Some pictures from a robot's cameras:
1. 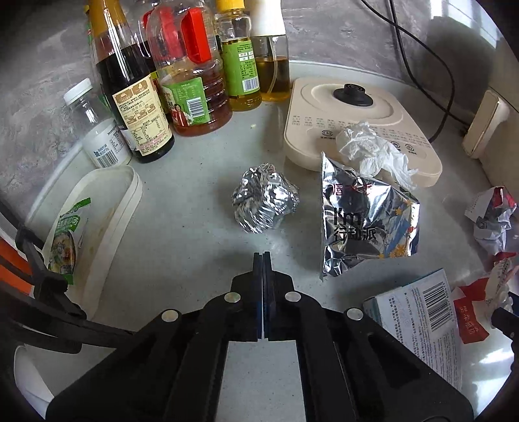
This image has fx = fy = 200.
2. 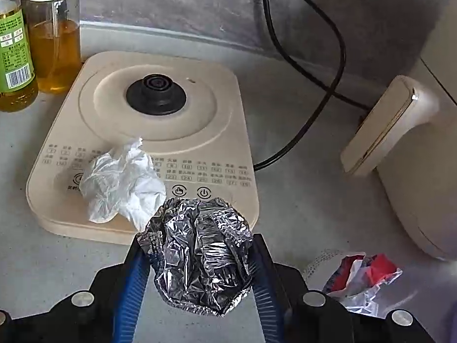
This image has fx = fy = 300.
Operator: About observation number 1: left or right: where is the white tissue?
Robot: Right
